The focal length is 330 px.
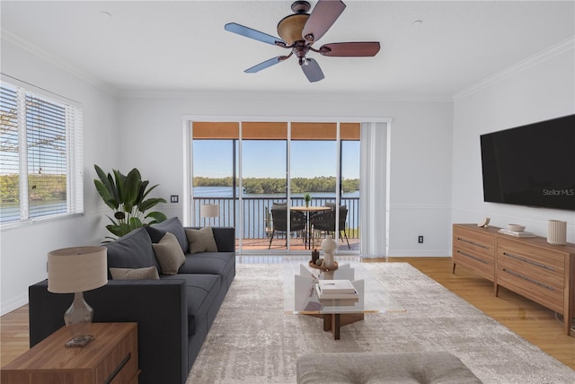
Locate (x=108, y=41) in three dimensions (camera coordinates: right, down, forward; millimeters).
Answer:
(-1922, -1614, 3549)

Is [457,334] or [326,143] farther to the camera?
[326,143]

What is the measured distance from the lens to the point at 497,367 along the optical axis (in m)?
2.42

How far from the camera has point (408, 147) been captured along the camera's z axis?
589 centimetres

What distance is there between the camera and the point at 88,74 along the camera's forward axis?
4684 millimetres

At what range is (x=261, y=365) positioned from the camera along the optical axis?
7.97 feet

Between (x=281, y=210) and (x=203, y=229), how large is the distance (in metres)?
2.00

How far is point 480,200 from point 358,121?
2.33 metres

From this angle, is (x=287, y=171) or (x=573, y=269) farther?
(x=287, y=171)

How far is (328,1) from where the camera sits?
197 cm

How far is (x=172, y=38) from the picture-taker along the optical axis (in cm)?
344

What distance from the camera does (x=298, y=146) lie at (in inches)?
242

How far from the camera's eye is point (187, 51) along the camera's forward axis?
3.83 m

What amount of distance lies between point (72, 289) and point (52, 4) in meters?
2.49

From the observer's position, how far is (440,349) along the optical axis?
8.77ft

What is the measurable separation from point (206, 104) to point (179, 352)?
4542mm

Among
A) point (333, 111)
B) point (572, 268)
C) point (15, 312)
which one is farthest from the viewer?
point (333, 111)

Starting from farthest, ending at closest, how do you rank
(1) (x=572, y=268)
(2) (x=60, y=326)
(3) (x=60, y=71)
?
(3) (x=60, y=71), (1) (x=572, y=268), (2) (x=60, y=326)

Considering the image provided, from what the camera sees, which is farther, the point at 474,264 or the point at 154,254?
the point at 474,264

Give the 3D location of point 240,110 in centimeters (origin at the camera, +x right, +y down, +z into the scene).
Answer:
(-82, -142, 578)

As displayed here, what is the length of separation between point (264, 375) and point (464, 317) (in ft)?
7.13

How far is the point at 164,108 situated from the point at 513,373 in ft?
18.8

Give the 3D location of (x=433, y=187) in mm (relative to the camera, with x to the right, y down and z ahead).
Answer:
(2613, -88, 5922)
